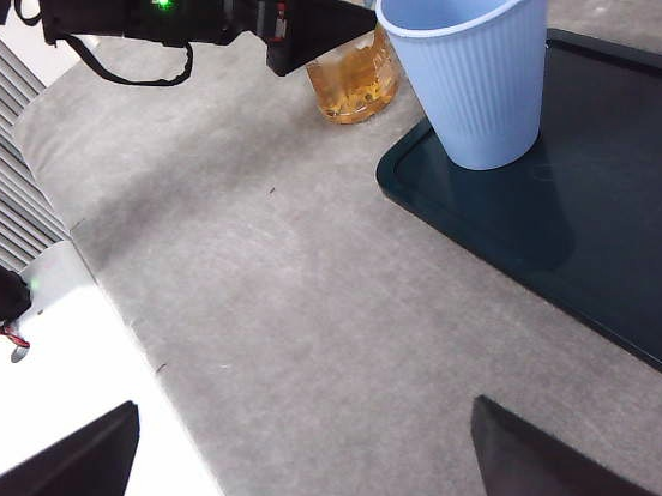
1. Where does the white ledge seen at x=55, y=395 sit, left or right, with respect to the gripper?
left
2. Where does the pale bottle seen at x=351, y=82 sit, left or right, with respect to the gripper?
right
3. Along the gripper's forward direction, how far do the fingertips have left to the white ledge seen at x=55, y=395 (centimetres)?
23.6 centimetres
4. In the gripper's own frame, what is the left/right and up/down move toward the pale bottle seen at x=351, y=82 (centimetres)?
right 3.4 centimetres / up 6.8 centimetres
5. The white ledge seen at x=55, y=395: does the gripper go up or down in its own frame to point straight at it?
down
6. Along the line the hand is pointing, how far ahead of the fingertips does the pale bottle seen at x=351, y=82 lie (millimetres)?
309 millimetres
